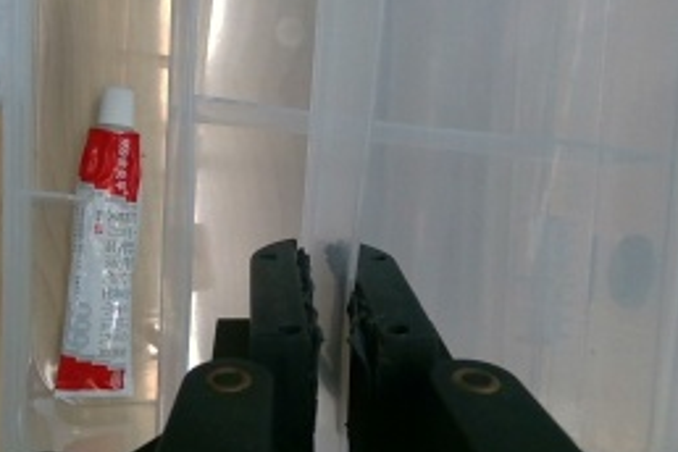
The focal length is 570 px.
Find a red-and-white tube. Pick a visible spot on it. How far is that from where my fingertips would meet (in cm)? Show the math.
Where the fingertips would meet: at (312, 285), depth ≈ 11.2 cm
Red-and-white tube: at (98, 258), depth ≈ 23.8 cm
Forward = object depth - fingertip depth = 23.8 - 11.2 = 12.6 cm
Right of the fingertips ≈ -7.9 cm
Down from the fingertips ≈ -0.4 cm
Total distance = √(forward² + right² + down²) = √(12.6² + (-7.9)² + (-0.4)²) = 14.9 cm
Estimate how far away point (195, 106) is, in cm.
26.4
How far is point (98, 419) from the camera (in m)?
0.262
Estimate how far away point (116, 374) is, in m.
0.248
